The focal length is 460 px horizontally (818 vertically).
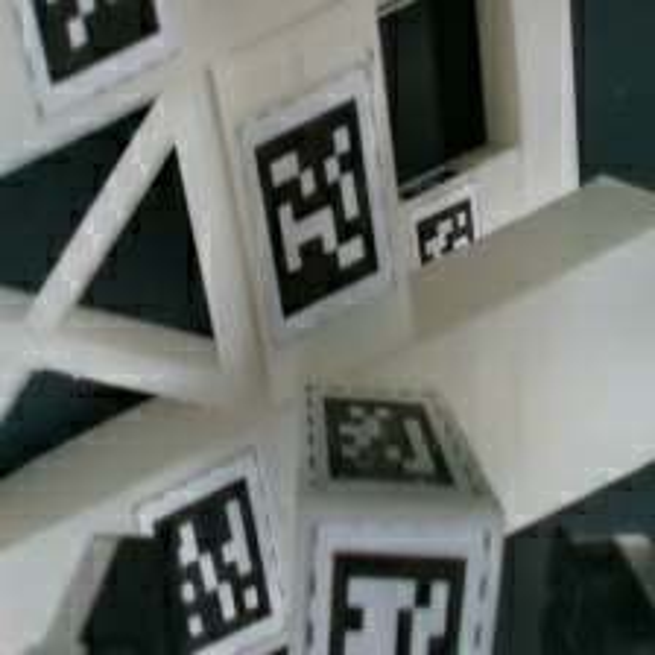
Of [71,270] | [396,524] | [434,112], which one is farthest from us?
[434,112]

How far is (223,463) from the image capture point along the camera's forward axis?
0.316 ft

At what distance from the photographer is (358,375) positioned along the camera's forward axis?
9.6cm

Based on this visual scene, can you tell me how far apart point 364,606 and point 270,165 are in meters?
0.05

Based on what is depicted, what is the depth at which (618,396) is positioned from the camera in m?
0.10

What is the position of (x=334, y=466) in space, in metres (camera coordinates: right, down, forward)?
(0.000, 0.013, 0.075)

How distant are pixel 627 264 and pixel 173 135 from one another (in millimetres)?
95

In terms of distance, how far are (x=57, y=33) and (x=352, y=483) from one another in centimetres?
6.7

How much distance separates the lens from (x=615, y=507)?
228mm

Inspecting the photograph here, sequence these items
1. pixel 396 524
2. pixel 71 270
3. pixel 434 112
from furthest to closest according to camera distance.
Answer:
pixel 434 112 > pixel 71 270 > pixel 396 524

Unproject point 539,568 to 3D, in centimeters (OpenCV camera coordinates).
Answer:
(10.2, 6.8, 22.8)

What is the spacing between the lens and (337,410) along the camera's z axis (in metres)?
0.09

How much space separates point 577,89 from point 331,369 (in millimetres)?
155

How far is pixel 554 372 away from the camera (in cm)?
10.0

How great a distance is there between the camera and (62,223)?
179 millimetres

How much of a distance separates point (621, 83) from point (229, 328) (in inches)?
7.25

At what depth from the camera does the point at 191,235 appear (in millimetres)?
184

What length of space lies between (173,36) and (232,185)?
0.064 feet

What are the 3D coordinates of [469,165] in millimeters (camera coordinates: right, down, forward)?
(51, -33, 172)

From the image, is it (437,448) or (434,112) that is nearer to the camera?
(437,448)

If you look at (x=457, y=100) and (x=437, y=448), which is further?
(x=457, y=100)

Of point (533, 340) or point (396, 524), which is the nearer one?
point (396, 524)

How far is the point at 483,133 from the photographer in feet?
0.63
